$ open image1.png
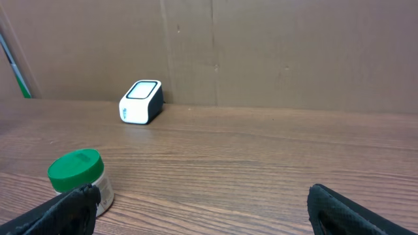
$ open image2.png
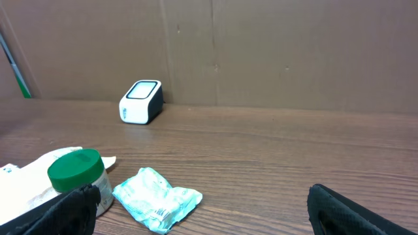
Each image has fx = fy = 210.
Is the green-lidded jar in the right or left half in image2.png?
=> left
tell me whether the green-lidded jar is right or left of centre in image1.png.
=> left
